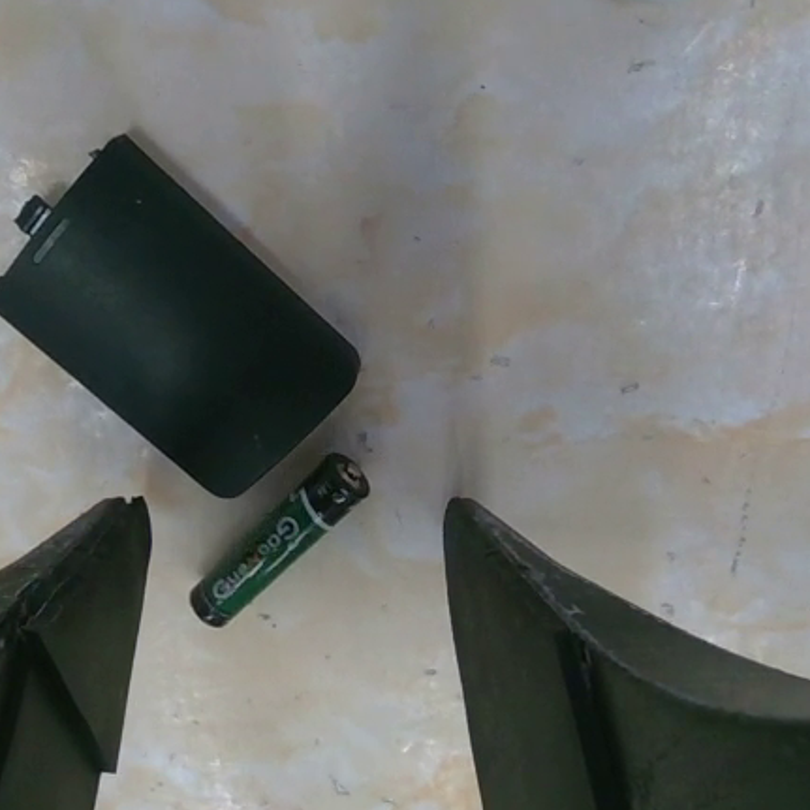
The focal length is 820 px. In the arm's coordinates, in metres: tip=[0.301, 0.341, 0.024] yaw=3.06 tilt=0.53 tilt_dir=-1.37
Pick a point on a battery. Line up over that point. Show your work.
Battery: pixel (280, 542)
Going straight down, the gripper lands at: (288, 513)
Error right in the image ≈ -0.002 m
Error up in the image ≈ -0.006 m
Image right, in the arm's axes = (cos(yaw), sin(yaw)) = (cos(3.06), sin(3.06)) = (-0.997, 0.082)
Image up, in the arm's axes = (-sin(yaw), cos(yaw)) = (-0.082, -0.997)
Move = error right × image right + error up × image up = -0.002 × (-0.997, 0.082) + (-0.006) × (-0.082, -0.997) = (0.002, 0.006) m
Goal = tip + move = (0.301, 0.341) + (0.002, 0.006) = (0.303, 0.347) m
Length of the move = √(0.002² + 0.006²) = 0.006 m
Already lined up (within 0.02 m)? 0.006 < 0.02, so yes
